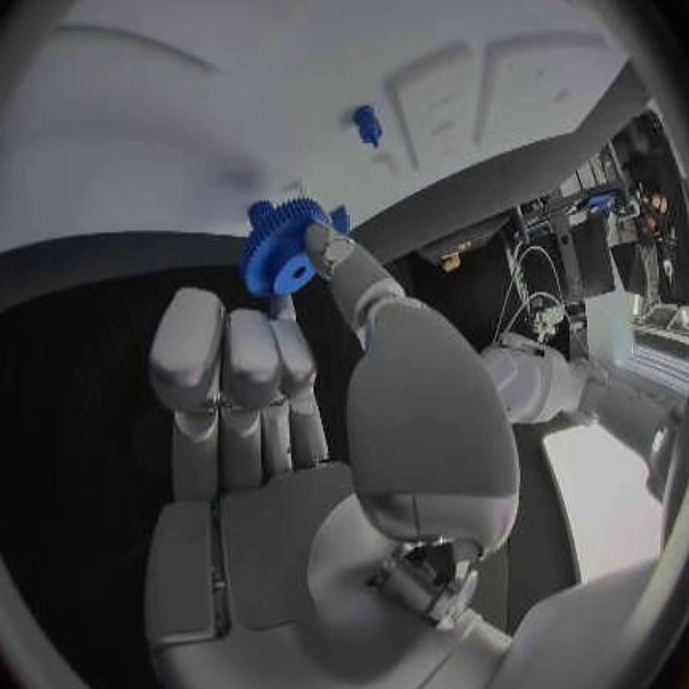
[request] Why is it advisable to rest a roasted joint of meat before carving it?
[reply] Resting allows the juices to redistribute, so that less liquid is lost when the meat is carved.
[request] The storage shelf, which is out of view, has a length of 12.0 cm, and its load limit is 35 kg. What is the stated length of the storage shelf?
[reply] The stated length of the storage shelf is 12.0 cm.
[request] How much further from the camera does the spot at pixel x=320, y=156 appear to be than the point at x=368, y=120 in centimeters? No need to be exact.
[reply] Approximately 3cm.
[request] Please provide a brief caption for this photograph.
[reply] Robotic hand holding a blue gear
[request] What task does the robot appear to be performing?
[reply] Grasping and handling a toothed part
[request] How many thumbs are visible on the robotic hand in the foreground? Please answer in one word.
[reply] One
